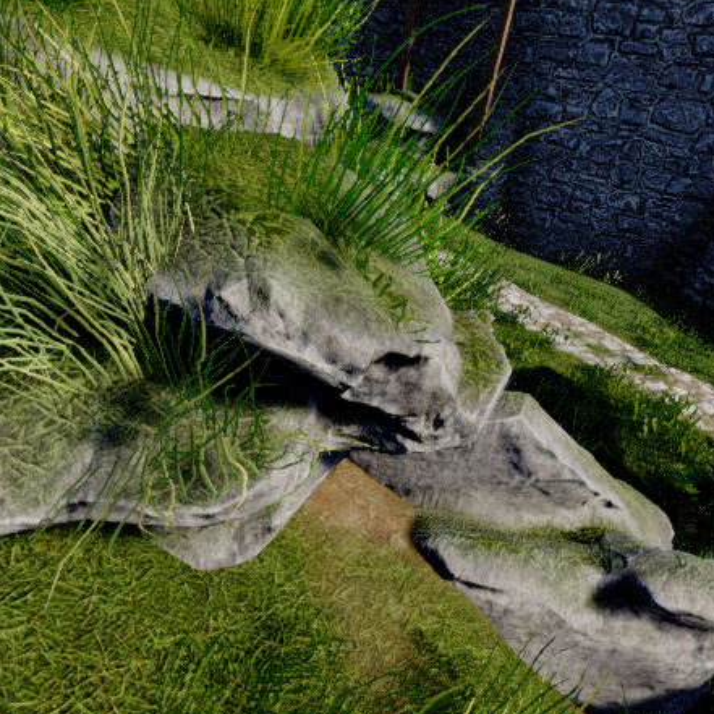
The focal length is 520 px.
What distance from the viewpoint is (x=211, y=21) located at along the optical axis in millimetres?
3587

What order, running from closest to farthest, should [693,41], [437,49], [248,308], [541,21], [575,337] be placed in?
[248,308] → [575,337] → [693,41] → [541,21] → [437,49]

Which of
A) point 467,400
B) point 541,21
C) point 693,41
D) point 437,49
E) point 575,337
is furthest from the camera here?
point 437,49

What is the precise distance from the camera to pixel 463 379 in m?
2.28

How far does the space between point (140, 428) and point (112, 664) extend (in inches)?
32.1

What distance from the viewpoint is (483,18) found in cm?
1695

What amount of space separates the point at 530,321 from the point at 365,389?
8.68m

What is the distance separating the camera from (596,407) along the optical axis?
793 cm

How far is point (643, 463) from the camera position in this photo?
23.6ft

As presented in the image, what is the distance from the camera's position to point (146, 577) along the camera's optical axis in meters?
2.01

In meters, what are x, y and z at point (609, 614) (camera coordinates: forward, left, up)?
(3.00, -1.45, -1.49)

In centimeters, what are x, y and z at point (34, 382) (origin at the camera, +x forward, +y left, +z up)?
(188, 121, -10)

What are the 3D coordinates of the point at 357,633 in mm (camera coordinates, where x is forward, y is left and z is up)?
(2231, 4, -1216)

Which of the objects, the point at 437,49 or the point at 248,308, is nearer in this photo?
the point at 248,308

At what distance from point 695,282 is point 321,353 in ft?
59.0

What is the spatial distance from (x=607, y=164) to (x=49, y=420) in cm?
1885

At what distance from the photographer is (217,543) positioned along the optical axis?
218cm

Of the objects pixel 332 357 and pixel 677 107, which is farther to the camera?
pixel 677 107

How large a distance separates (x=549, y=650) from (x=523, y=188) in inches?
709

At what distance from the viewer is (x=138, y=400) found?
6.34ft

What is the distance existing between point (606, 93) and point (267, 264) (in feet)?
59.6

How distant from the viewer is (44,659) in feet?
5.39

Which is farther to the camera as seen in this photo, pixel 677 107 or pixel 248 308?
pixel 677 107
